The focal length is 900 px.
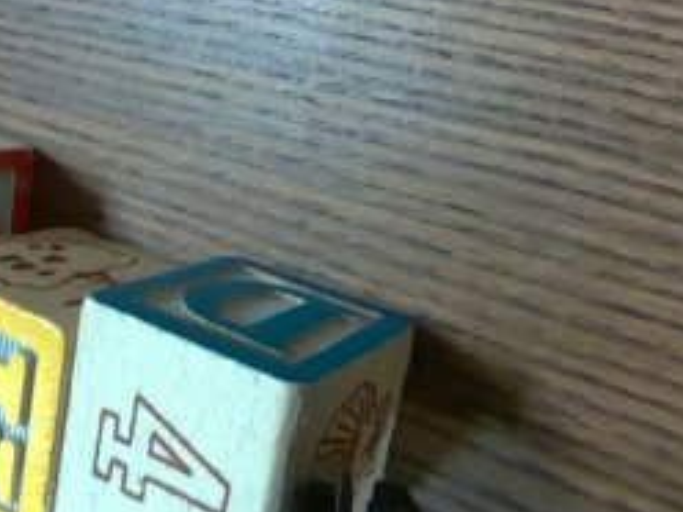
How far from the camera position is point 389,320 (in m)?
0.11

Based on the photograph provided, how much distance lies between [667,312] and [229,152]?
6.1 centimetres

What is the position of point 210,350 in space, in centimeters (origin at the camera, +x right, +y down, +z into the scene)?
(-1.4, 1.0, 9.4)

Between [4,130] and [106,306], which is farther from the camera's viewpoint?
[4,130]

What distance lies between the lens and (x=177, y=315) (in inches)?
4.00

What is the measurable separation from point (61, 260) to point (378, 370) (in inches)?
1.83

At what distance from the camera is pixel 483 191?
0.11 meters

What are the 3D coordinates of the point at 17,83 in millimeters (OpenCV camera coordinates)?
(-51, -27, 140)

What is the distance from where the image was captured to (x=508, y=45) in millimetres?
103

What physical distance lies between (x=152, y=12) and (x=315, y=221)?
0.127 ft

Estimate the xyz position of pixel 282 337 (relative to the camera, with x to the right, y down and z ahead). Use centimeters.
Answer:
(-0.7, 0.9, 10.1)

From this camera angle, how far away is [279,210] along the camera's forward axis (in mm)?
121

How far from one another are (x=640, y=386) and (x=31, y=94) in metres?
0.10

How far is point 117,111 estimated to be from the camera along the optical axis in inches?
5.17

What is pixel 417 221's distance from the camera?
11.2cm

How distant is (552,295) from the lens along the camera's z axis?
106 millimetres

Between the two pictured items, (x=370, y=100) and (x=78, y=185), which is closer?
(x=370, y=100)

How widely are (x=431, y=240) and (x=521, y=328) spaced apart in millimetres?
15

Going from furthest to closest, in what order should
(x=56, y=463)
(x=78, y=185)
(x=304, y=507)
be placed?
1. (x=78, y=185)
2. (x=56, y=463)
3. (x=304, y=507)

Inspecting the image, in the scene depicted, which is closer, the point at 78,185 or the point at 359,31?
the point at 359,31

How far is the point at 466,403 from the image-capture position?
0.371ft

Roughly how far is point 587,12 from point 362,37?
0.03 meters

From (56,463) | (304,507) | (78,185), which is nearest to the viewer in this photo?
(304,507)
